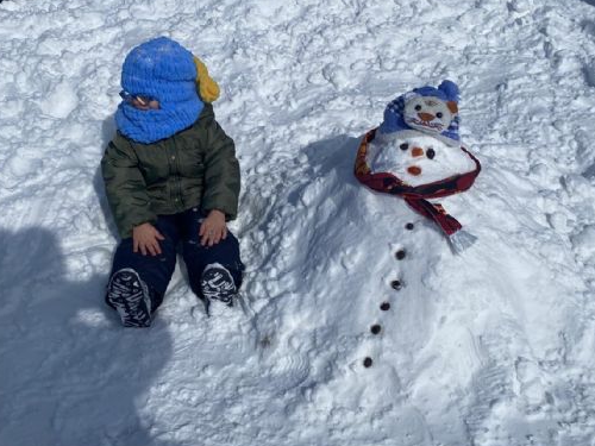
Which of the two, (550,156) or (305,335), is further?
(550,156)

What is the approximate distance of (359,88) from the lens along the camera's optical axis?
15.5ft

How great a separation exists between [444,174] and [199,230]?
4.32ft

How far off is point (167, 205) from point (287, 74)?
66.4 inches

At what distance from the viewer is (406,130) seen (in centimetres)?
314

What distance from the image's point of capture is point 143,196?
11.5ft

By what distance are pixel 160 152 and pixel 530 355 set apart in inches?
84.0

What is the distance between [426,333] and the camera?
285cm

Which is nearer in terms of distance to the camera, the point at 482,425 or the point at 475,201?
the point at 482,425

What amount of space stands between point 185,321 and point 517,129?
2.53m

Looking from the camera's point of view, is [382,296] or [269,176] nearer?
[382,296]

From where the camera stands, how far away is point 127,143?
352 cm

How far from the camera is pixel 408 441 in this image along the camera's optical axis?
2.68 m

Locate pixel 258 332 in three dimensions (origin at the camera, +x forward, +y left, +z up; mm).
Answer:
(3164, 187, -531)

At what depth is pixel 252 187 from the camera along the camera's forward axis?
3.98 meters

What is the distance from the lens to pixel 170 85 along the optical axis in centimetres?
337

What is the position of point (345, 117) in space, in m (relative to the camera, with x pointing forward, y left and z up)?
(4.38, -0.33, 0.71)

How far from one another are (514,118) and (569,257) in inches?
53.8

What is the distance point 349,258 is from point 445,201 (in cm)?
55

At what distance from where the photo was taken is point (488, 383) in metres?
2.81

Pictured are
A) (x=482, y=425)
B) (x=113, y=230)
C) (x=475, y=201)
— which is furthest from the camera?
(x=113, y=230)

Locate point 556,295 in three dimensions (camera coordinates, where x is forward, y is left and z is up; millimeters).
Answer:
(3116, -1259, -353)

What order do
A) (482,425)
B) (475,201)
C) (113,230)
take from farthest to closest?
(113,230) > (475,201) > (482,425)
